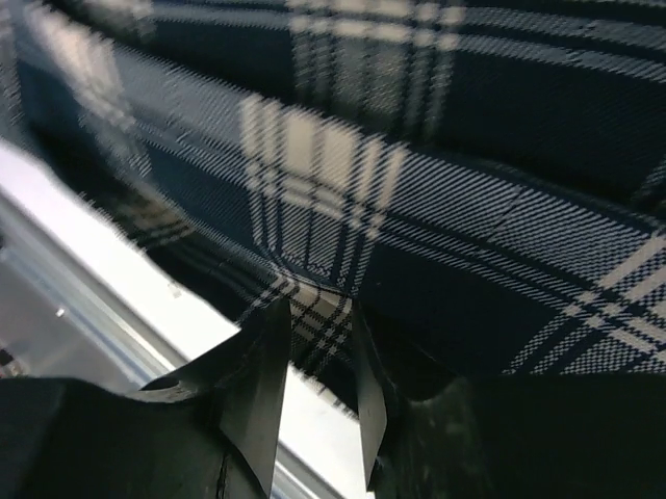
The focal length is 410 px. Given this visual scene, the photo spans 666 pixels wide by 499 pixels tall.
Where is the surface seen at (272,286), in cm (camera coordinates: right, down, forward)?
(-2.5, 1.3, 16.1)

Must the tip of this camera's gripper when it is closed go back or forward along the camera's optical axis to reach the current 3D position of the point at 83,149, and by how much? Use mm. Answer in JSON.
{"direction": "forward", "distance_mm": 35}

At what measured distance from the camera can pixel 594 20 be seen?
0.247 ft

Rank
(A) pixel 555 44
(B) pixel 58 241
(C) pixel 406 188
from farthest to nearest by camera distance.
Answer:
(B) pixel 58 241
(C) pixel 406 188
(A) pixel 555 44

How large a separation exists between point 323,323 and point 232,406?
8.1 centimetres

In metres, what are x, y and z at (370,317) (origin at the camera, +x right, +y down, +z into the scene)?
(0.010, 0.019, 0.118)

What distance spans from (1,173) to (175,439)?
1.137ft

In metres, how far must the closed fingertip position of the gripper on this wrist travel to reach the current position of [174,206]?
0.07

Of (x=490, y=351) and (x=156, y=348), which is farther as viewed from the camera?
(x=156, y=348)

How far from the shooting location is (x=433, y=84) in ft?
0.32

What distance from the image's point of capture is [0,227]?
0.37 m

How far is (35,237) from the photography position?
0.34 m

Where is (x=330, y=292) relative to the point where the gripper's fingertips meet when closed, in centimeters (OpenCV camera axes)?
(0.4, -0.5, -0.4)

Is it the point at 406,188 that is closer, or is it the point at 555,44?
the point at 555,44

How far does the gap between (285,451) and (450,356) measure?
221mm

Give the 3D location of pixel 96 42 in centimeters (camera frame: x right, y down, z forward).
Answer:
(-8.4, -7.4, 14.3)

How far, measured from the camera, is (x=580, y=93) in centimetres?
8.3

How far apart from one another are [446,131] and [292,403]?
19.9 centimetres

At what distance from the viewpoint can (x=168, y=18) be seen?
0.406ft

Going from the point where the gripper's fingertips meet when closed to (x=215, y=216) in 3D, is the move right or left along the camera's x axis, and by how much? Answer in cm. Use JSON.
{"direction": "left", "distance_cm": 3.9}

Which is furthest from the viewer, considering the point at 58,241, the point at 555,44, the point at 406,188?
the point at 58,241

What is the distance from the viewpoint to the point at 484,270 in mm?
106

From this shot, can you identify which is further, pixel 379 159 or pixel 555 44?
pixel 379 159

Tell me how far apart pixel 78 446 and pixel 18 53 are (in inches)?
7.52

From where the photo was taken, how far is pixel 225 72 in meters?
0.12

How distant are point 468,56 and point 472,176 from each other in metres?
0.03

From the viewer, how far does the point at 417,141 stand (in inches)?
4.08
